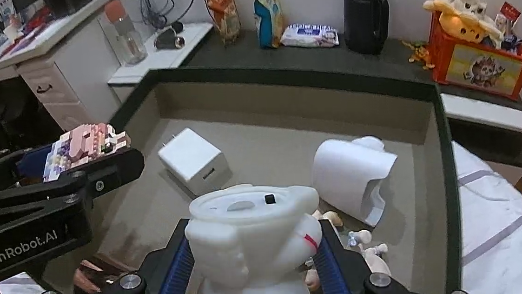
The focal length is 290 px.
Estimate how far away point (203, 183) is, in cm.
23.8
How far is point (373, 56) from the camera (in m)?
0.836
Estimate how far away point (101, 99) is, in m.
0.986
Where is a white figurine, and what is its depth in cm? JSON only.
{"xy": [248, 236], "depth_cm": 8.3}
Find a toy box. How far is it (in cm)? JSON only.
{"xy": [476, 66], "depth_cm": 61.4}
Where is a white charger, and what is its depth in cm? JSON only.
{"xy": [189, 156], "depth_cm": 23.9}
